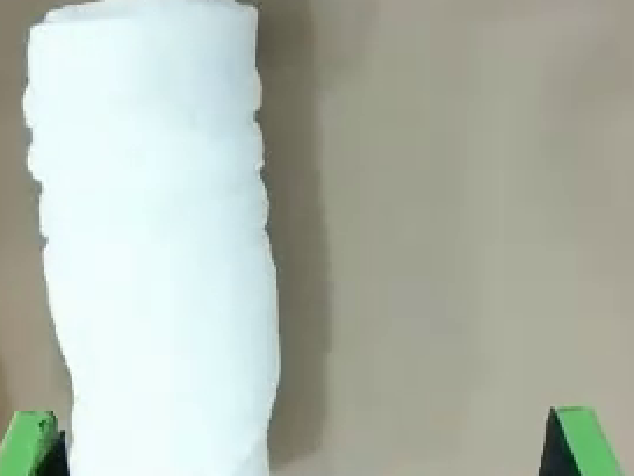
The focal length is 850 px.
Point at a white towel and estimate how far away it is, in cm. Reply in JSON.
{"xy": [154, 347], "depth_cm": 27.3}
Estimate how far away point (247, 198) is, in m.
0.285
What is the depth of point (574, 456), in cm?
12.0
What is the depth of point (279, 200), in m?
0.328
